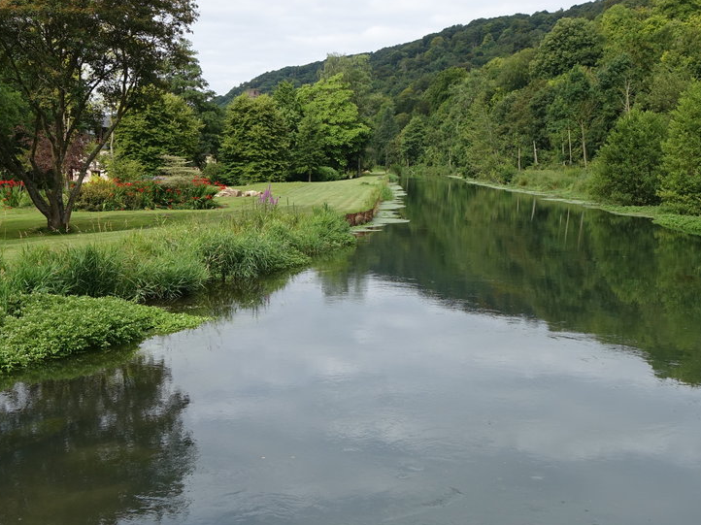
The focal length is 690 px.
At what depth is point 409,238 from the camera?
23.9m

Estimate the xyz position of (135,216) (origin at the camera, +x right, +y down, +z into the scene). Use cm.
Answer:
(-775, -169, 2562)

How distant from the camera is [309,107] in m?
65.1

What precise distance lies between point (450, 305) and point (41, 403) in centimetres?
751

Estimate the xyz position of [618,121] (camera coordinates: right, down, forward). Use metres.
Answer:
(14.72, -7.72, 36.59)

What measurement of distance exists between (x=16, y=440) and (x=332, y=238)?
14.8 meters

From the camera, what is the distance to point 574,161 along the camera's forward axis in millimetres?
55463

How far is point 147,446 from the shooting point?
6947mm

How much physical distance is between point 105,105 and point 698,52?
113ft

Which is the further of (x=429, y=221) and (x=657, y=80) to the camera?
(x=657, y=80)

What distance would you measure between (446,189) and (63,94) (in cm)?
4300

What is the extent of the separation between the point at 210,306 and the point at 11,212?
1774 centimetres

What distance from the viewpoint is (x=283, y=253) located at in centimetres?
1781

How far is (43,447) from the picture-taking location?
6.88m

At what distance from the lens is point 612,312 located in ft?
40.8

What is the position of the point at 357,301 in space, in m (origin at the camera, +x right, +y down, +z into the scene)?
(0.16, 0.75, 13.60)

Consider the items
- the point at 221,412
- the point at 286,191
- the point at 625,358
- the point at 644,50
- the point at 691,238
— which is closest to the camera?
the point at 221,412

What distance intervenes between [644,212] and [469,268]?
63.6 ft

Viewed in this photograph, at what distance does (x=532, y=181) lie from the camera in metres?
56.5

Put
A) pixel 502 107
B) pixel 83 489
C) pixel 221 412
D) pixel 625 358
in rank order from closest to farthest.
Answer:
pixel 83 489 → pixel 221 412 → pixel 625 358 → pixel 502 107

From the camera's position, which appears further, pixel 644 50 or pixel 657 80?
pixel 644 50

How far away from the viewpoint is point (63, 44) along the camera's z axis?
57.1 feet
